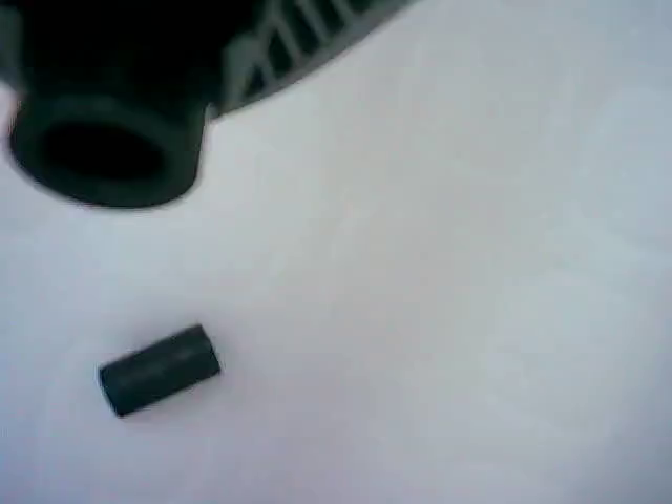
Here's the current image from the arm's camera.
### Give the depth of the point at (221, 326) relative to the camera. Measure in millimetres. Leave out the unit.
338

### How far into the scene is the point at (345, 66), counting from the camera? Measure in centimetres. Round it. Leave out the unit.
38

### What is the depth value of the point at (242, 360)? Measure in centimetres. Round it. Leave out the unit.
33

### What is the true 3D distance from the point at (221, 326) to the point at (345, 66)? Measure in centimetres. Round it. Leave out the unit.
22

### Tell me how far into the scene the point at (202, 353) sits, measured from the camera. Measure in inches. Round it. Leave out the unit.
13

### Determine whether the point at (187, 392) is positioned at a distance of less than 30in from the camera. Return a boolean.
True

